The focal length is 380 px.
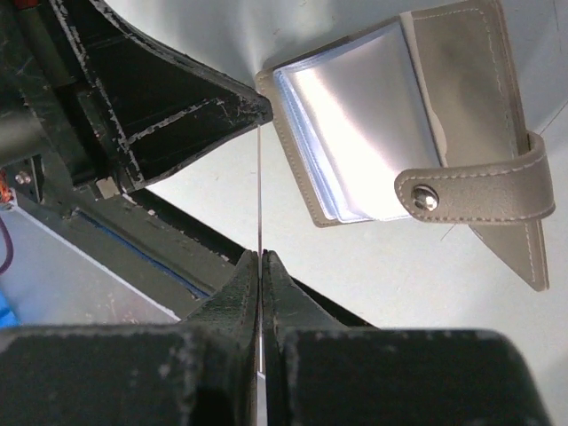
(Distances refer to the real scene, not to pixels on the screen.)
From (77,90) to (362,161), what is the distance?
142 mm

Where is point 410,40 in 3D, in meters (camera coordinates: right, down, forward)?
(0.057, -0.078, 0.175)

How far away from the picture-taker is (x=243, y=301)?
0.094 meters

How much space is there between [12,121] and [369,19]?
161 millimetres

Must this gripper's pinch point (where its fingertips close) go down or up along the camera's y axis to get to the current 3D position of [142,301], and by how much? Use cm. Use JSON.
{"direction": "down", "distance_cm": 7.9}

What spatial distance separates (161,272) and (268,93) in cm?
21.5

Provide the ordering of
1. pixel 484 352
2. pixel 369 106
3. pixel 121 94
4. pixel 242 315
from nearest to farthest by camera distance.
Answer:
pixel 484 352
pixel 242 315
pixel 121 94
pixel 369 106

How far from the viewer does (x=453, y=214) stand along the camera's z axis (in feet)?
0.416

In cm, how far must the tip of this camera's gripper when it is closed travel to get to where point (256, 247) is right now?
14.5

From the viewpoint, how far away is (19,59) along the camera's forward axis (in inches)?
5.03

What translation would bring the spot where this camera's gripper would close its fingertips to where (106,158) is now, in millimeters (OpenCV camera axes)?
(-67, -41, 11)

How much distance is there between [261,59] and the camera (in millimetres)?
212

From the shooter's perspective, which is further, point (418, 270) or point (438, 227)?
point (418, 270)

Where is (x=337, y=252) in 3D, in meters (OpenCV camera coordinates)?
(0.036, 0.027, 0.262)

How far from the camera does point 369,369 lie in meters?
0.033

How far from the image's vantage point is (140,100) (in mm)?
169

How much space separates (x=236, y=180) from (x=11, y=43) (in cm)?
15.8

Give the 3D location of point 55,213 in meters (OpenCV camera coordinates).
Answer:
(-0.244, 0.000, 0.391)

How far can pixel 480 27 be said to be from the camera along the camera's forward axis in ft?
0.370

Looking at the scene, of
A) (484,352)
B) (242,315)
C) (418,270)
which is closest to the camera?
(484,352)

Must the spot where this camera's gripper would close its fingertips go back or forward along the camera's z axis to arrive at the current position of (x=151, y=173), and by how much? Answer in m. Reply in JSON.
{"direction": "forward", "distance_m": 0.031}

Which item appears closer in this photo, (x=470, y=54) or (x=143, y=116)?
(x=470, y=54)

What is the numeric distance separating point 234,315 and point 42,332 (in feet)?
0.175

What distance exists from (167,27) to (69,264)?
0.334 metres

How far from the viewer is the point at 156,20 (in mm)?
227

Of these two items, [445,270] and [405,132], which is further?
[445,270]

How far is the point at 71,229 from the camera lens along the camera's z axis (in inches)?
15.42
